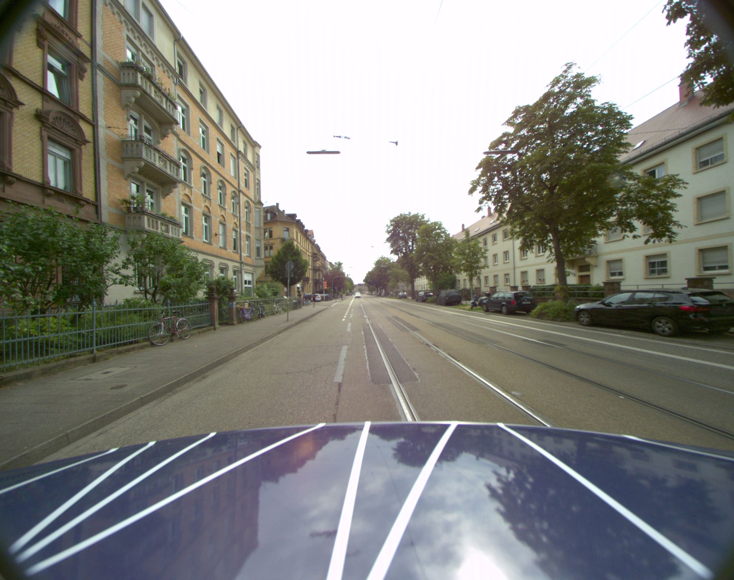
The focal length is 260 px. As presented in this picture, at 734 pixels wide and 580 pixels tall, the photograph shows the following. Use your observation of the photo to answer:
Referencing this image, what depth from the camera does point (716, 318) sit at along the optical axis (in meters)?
7.16

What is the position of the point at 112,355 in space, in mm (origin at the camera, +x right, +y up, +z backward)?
(-6327, -1545, -6373)

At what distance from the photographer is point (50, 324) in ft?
20.1

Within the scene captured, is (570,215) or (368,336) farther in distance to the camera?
(570,215)

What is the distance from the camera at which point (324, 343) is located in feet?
28.8

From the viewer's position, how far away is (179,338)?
880cm

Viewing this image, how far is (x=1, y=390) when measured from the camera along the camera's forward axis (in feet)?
14.1

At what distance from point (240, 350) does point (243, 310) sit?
5.75 metres

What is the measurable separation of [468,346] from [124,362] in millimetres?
9227

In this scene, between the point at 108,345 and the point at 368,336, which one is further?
the point at 368,336

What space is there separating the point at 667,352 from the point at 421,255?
89.1ft

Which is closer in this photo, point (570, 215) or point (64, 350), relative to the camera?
point (64, 350)

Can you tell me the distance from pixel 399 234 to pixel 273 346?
125 ft

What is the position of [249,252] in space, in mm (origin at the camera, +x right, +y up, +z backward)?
(-13457, 4624, -29273)

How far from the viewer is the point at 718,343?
7.45 m

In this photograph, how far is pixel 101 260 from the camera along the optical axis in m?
6.93

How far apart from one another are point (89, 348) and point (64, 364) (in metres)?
0.48

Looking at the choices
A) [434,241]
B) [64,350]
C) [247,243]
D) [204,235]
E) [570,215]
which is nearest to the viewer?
[64,350]

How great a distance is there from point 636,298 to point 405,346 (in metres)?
8.18

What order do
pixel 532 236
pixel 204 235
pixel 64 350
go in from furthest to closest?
pixel 204 235, pixel 532 236, pixel 64 350

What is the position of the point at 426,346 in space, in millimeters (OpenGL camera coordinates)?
(1836, -1700, -8198)

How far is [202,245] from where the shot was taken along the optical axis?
66.3ft

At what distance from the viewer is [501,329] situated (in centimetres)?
1108
